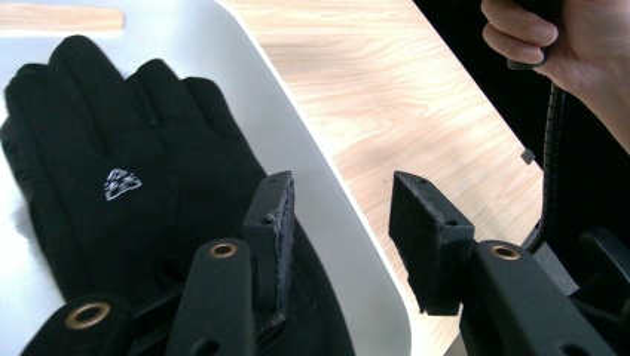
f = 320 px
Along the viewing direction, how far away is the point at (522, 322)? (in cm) 5 centimeters
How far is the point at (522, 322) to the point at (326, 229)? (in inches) 7 inches
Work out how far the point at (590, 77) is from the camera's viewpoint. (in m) 0.22 meters
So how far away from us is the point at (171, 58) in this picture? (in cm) 26 centimeters
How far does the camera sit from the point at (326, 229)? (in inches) 8 inches
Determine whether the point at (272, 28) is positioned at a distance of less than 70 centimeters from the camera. yes
